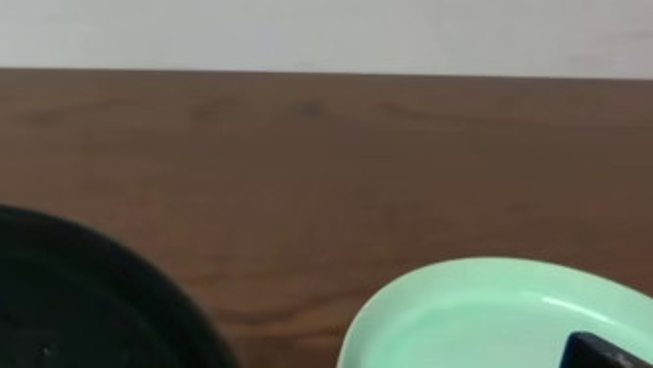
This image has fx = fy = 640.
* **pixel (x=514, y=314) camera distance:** 349 mm.
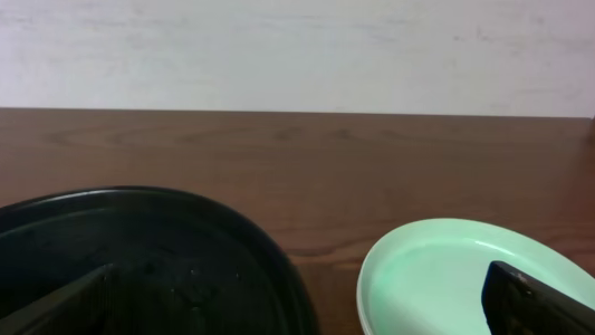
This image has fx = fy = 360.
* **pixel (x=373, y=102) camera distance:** 611 mm.
